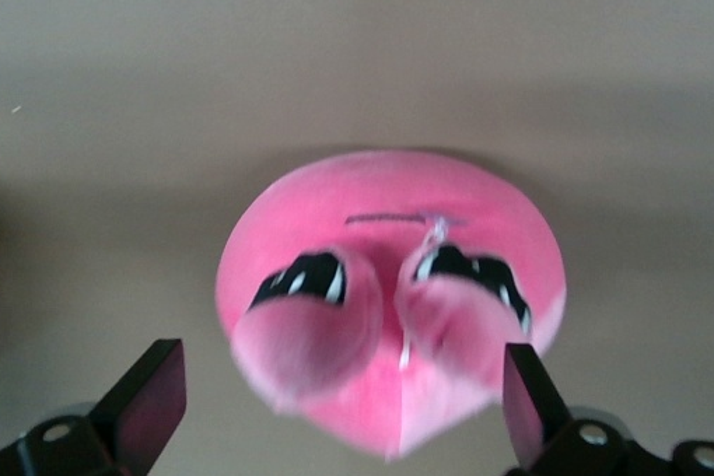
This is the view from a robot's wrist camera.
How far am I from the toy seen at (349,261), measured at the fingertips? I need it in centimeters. 8 cm
